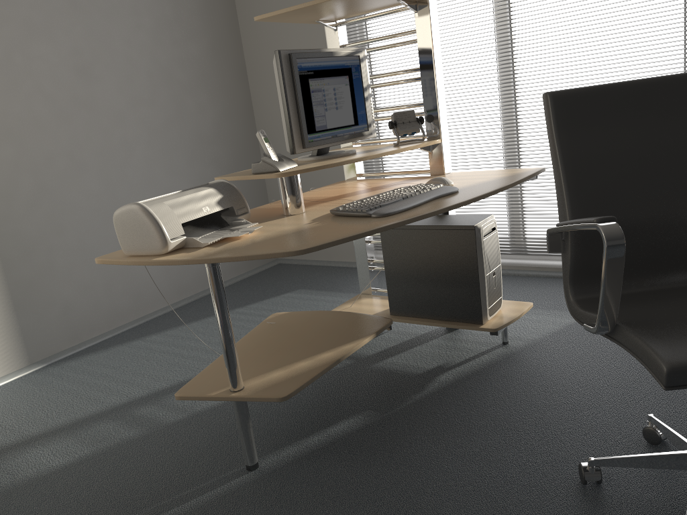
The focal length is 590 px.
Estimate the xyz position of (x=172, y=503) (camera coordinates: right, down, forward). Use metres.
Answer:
(-0.52, 0.74, 1.80)

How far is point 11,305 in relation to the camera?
295cm

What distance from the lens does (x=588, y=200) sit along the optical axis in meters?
1.54

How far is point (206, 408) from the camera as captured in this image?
7.77 ft

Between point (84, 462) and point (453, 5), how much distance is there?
2.99 meters

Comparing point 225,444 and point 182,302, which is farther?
point 182,302

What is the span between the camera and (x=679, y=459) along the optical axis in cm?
152

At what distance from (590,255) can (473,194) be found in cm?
55

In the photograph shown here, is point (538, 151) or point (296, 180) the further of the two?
point (538, 151)

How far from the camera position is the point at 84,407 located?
8.30 feet

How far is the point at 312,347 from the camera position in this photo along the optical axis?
6.86 feet

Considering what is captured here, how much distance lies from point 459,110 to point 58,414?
260cm

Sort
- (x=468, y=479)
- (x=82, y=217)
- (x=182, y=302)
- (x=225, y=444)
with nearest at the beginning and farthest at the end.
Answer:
(x=468, y=479) → (x=225, y=444) → (x=82, y=217) → (x=182, y=302)

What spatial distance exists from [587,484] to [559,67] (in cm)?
222

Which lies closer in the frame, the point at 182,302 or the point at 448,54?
the point at 448,54

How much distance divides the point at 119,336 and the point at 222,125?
1.56m

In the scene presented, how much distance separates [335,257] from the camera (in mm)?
4219

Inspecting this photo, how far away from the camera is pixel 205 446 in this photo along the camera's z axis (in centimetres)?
209

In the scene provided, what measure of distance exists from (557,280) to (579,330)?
711 millimetres

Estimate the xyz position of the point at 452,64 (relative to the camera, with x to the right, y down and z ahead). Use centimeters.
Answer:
(63, -111, 341)

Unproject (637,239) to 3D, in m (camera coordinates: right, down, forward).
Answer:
(0.76, -0.05, 1.55)

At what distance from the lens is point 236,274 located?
419cm

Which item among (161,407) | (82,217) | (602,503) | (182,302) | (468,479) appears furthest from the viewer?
(182,302)
